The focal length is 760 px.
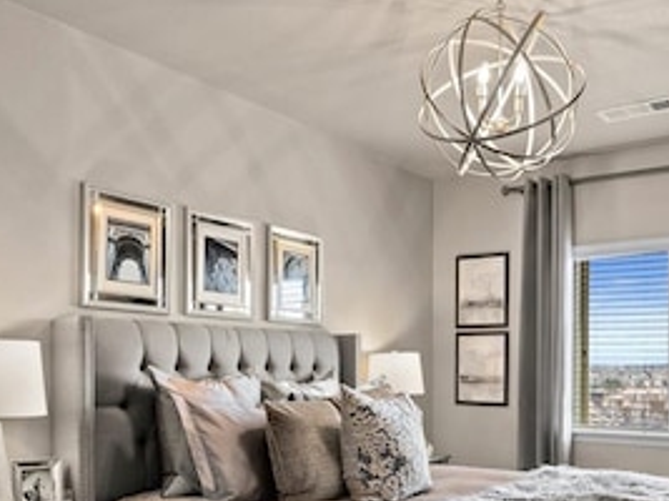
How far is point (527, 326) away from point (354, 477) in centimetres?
240

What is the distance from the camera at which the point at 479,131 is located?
2.44 metres

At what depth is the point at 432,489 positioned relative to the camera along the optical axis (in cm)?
292

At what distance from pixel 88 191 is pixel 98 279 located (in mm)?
366

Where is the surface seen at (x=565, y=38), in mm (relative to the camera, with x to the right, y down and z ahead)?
(992, -886, 3294)

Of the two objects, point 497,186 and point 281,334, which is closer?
point 281,334

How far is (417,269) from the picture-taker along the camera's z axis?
5.32 metres

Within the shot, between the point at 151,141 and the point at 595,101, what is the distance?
2.21m

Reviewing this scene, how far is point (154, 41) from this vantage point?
139 inches

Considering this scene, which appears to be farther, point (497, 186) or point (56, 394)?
point (497, 186)

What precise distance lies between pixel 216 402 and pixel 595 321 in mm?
2774

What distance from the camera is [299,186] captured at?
445 centimetres

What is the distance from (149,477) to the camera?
3213 millimetres

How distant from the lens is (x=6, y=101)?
10.5 ft

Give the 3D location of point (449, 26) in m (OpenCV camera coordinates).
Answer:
(0.48, -0.89, 3.21)

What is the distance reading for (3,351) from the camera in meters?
2.62

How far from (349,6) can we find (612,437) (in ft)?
9.94

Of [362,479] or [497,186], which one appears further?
[497,186]

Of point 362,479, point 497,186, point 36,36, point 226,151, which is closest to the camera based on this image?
point 362,479

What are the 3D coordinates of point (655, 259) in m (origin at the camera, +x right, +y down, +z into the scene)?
(2.02, 0.05, 4.61)

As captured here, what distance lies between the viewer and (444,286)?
17.8ft

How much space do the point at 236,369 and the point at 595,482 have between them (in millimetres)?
1799

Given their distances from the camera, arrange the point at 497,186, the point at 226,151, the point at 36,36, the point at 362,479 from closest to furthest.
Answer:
the point at 362,479
the point at 36,36
the point at 226,151
the point at 497,186
